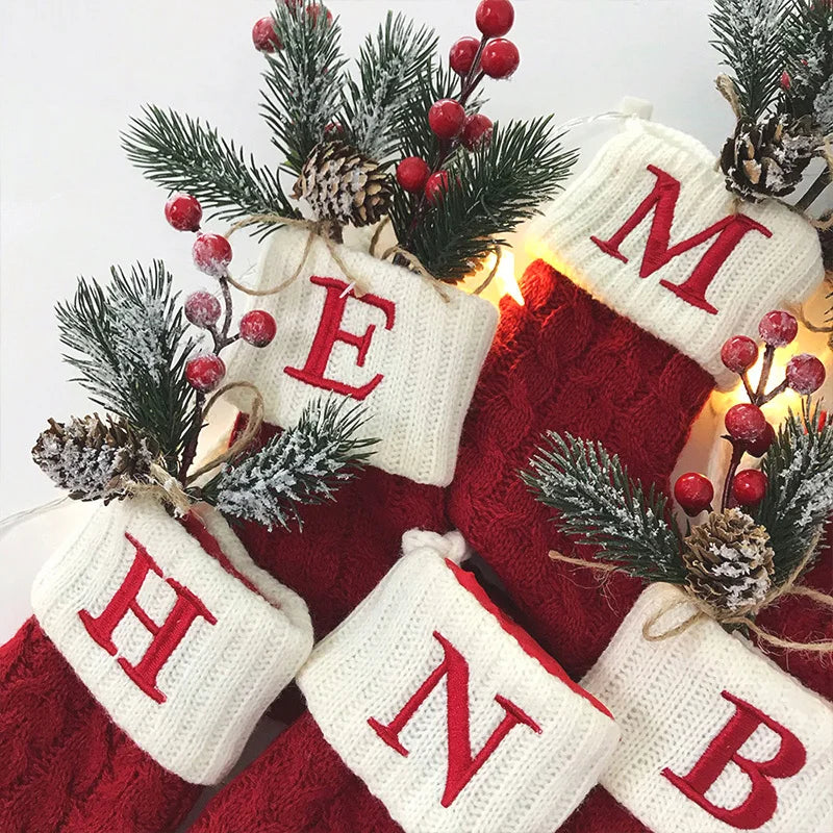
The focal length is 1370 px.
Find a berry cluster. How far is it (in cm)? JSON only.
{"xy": [751, 414], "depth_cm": 67.4}
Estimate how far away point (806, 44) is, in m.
0.67
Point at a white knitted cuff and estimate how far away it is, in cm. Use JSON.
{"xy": [678, 244], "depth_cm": 71.9}
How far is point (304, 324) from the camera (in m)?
0.72
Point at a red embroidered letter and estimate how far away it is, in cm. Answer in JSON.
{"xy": [667, 252], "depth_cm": 71.8}
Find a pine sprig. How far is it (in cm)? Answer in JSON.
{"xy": [133, 353], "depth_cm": 67.0}
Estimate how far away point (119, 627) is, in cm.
70.0
